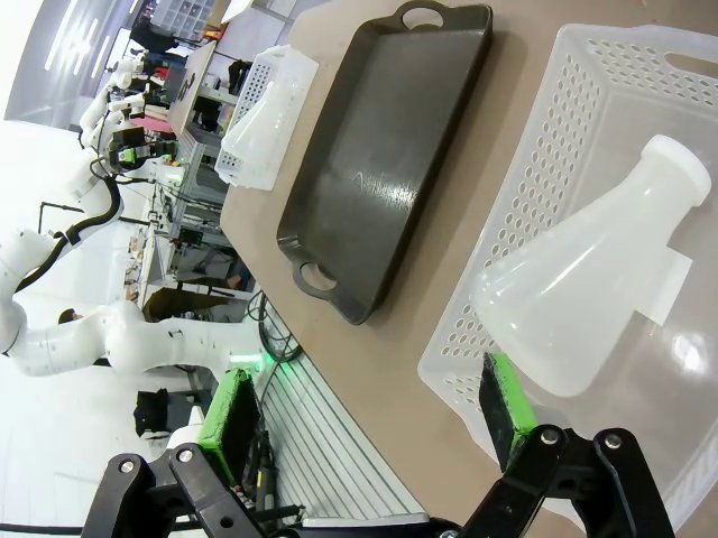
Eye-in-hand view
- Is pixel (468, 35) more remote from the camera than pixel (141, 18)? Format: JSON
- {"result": false}
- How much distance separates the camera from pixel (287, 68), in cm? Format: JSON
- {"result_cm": 66.4}
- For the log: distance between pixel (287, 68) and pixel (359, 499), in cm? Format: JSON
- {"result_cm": 79.9}
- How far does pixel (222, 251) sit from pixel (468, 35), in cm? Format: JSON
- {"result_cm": 288.4}
